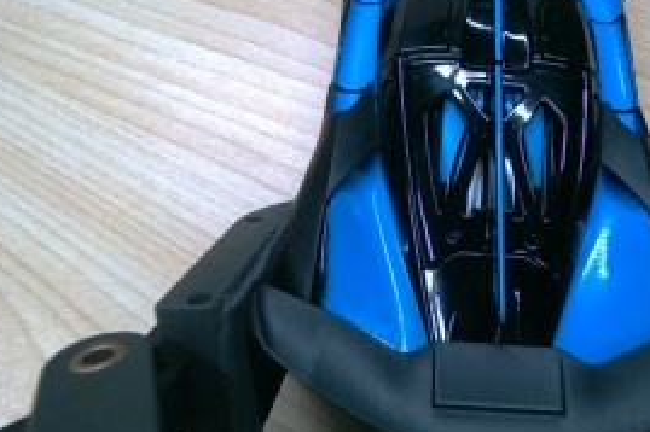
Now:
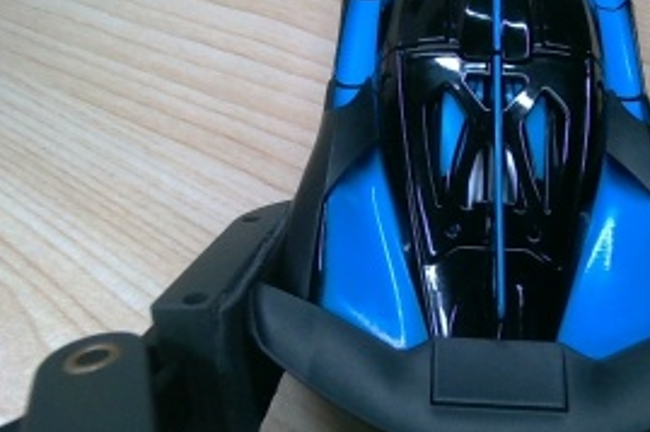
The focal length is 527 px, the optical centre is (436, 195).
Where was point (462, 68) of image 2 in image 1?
[463, 77]
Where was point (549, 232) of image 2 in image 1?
[546, 240]
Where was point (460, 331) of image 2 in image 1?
[459, 336]
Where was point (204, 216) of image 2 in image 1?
[199, 217]
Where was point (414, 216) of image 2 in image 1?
[414, 221]
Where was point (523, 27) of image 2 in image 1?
[523, 39]
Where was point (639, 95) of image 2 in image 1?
[632, 107]
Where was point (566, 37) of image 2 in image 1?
[564, 49]
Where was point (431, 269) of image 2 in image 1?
[430, 274]
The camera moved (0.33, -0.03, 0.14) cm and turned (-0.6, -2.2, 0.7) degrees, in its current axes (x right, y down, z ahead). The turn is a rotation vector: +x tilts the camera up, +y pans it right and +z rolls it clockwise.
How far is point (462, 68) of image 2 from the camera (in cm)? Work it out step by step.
Match in image 1: (463, 77)
Lens distortion: small
Without the rotation = (463, 77) rotated by (0.6, 2.2, -0.7) degrees = (482, 70)
Parallax in x = 482 − 462 = 20 px
Pixels from centre = 482 − 436 = 46 px
Depth = (focal length × move right − pixels from centre × move ahead) ÷ parallax = (527 × 0.33 − 46 × 0.14) ÷ 20 = (173.91 − 6.44) ÷ 20 = 167.47 ÷ 20 = 8.4 cm
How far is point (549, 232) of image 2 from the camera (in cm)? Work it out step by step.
Match in image 1: (546, 240)
Lens distortion: small
Without the rotation = (546, 240) rotated by (0.6, 2.2, -0.7) degrees = (568, 233)
Parallax in x = 568 − 549 = 19 px
Pixels from centre = 568 − 436 = 132 px
Depth = (focal length × move right − pixels from centre × move ahead) ÷ parallax = (527 × 0.33 − 132 × 0.14) ÷ 19 = (173.91 − 18.48) ÷ 19 = 155.43 ÷ 19 = 8.2 cm
